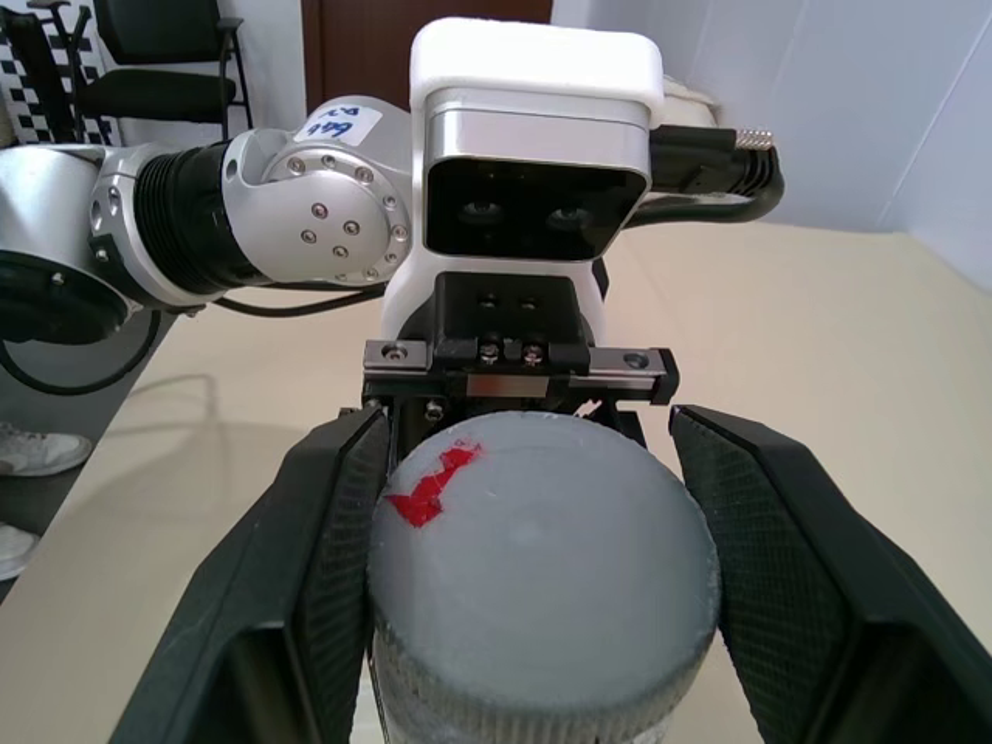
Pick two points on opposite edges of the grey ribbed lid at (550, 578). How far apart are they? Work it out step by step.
True span: about 4.4 cm
Edge pixels: (371, 578), (718, 578)
Span in the image = 718 - 371 = 347 px
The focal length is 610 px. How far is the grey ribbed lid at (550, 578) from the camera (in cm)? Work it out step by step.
Distance = focal length * true span / span in the image = 610 * 4.4 / 347 = 7.7 cm
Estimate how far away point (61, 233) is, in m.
0.240
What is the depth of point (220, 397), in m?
0.360
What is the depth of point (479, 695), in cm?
6.7
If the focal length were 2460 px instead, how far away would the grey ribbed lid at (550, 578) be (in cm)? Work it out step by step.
Distance = focal length * true span / span in the image = 2460 * 4.4 / 347 = 31.2 cm
